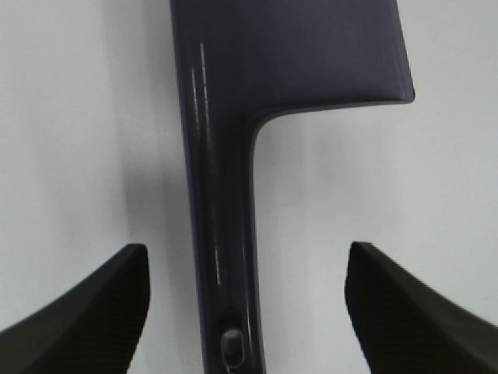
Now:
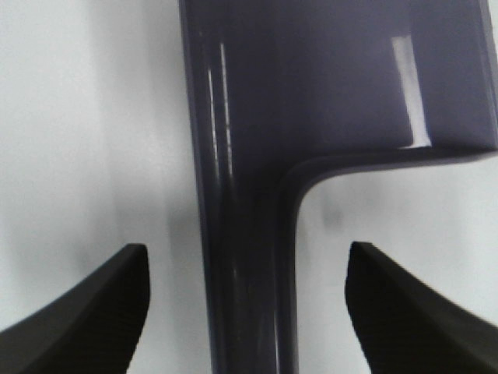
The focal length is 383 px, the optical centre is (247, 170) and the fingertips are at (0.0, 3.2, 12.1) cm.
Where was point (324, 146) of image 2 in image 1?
[275, 101]
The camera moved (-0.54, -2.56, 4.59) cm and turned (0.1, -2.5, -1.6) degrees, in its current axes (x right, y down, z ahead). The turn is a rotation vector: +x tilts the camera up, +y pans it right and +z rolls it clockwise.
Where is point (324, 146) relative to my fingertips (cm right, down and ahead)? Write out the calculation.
Match in image 1: (275, 101)
Lens distortion: small
Without the rotation = (275, 101) rotated by (-0.1, 2.5, 1.6) degrees = (294, 102)
Disparity in y = 102 − 146 = -44 px
Pixels from centre = 102 − 170 = -68 px
Depth = (focal length × move down − pixels from centre × move ahead) / disparity = (383 × (-2.56) − (-68) × 4.59) / (-44) = (-980.48 − (-312.12)) / (-44) = -668.36 / (-44) = 15.2 cm
Right of the camera = (x − centre x) × depth / focal length = (324 − 247) × 15.2 / 383 = 3.1 cm
Down from the camera = (y − centre y) × depth / focal length = (146 − 170) × 15.2 / 383 = -1.0 cm
Offset = (right, down, depth) − fingertips = (3.1, -1.0, 15.2) − (0.0, 3.2, 12.1) = (3.1, -4.2, 3.1) cm
Between the fingers? no
